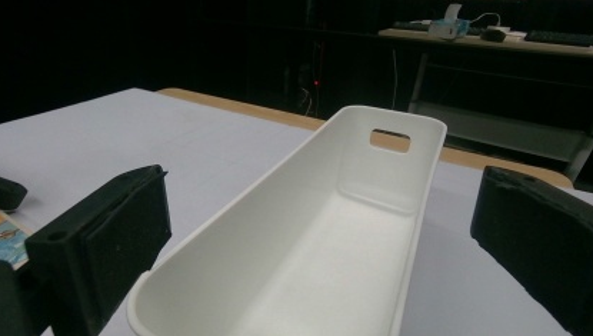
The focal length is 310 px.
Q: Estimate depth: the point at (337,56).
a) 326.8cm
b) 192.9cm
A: b)
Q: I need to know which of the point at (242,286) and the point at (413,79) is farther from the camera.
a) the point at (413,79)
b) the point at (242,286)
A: a)
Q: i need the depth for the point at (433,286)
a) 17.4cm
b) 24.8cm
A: b)
